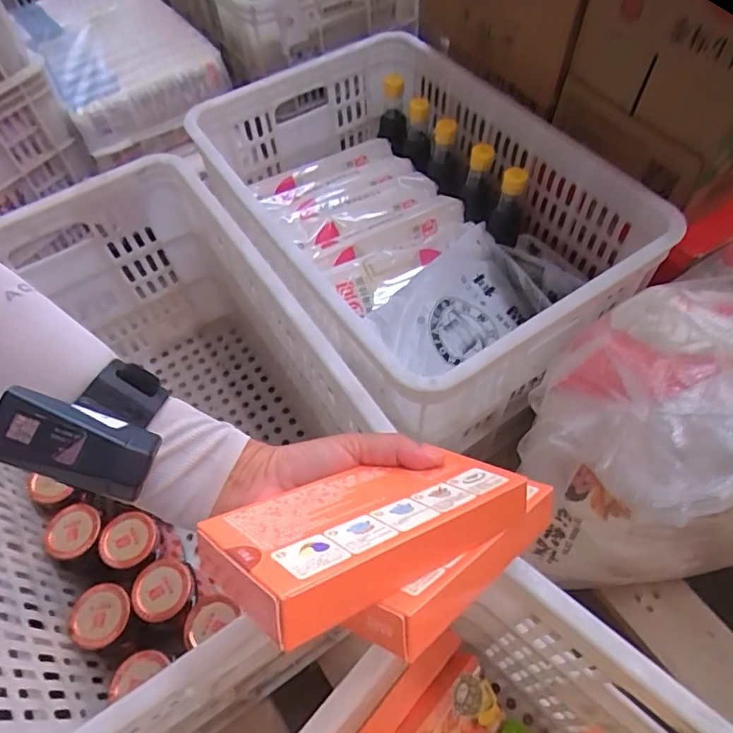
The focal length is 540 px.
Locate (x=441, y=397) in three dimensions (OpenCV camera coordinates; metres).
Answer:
(0.066, 0.028, 0.479)

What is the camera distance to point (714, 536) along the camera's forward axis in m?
0.543

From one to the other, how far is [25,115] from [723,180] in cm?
93.8

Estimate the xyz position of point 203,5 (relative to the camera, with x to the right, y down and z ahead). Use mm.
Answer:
(-300, -667, 1004)

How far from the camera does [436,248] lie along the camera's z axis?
2.353 feet

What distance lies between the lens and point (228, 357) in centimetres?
84.5

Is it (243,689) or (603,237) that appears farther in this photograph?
(603,237)

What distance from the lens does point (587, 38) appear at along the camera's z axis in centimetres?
57.3

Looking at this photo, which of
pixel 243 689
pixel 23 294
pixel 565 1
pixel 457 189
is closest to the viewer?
pixel 23 294

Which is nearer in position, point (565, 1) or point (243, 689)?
point (243, 689)

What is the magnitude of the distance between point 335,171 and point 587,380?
19.14 inches

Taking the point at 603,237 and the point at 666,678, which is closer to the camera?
the point at 666,678

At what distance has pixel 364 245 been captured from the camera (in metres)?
0.726

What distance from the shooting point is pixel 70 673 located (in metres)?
0.502

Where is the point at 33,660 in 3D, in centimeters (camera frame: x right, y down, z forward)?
(-28.1, 24.8, 46.0)

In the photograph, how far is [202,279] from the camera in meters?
0.818

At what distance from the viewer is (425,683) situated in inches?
21.13

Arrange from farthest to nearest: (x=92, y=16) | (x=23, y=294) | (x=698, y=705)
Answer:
(x=92, y=16) > (x=698, y=705) > (x=23, y=294)

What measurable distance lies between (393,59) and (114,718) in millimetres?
777

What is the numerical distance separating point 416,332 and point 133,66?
0.723 metres

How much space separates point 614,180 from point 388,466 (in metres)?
0.458

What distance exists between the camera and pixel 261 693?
590mm

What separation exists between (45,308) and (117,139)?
739 millimetres
